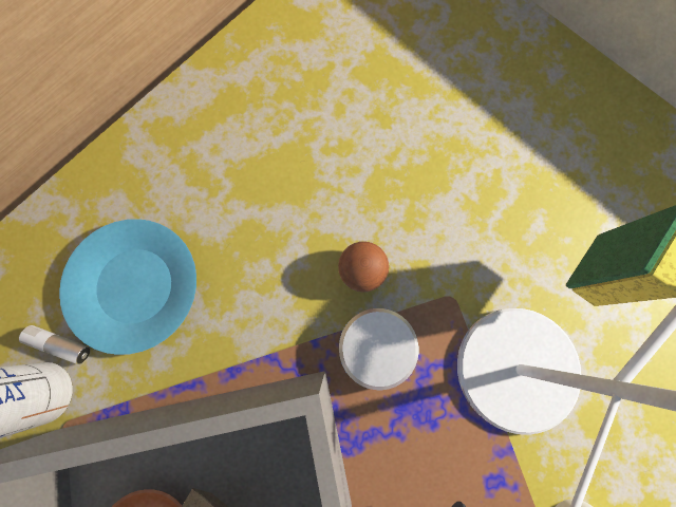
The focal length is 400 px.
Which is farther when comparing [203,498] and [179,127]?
[179,127]

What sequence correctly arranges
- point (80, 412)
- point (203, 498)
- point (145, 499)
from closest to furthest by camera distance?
point (203, 498), point (145, 499), point (80, 412)

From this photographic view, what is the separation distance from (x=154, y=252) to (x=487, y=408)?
0.416 m

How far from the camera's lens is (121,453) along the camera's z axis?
0.275 m

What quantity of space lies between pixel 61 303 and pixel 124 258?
80 millimetres

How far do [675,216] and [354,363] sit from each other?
0.992 ft

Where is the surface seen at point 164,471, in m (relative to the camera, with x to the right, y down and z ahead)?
(-0.186, 0.233, 0.426)

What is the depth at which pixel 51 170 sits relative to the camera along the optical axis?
0.521 metres

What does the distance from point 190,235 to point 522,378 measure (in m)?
0.414

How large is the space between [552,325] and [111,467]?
0.505 meters

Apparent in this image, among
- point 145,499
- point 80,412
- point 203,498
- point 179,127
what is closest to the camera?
point 203,498

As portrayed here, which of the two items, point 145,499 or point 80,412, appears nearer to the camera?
point 145,499

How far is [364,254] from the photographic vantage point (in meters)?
0.422

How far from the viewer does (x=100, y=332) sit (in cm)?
44.8

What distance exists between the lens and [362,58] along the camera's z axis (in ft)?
1.739

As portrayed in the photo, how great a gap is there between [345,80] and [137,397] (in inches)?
18.04

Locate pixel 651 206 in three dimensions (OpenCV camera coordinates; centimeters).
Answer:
(38.6, -5.8, 49.2)

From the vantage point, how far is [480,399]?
16.99 inches

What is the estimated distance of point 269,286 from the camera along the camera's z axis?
47.0 cm

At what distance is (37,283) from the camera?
0.470 metres

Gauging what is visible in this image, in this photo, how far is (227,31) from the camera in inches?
21.14

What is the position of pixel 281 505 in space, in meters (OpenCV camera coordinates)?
(-0.060, 0.265, 0.420)
